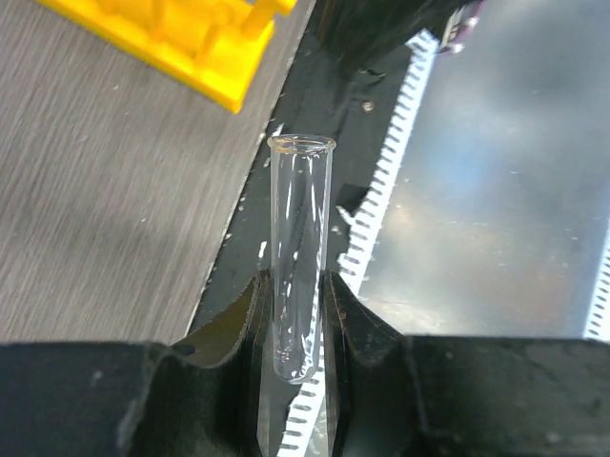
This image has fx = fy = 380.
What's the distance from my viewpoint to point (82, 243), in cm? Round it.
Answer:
25 cm
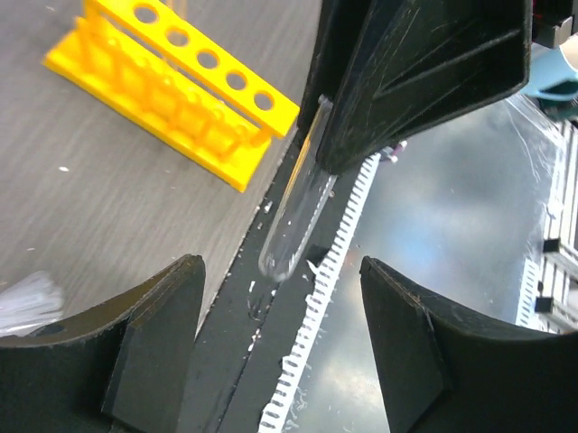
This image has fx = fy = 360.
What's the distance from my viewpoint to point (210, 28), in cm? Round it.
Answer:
44 cm
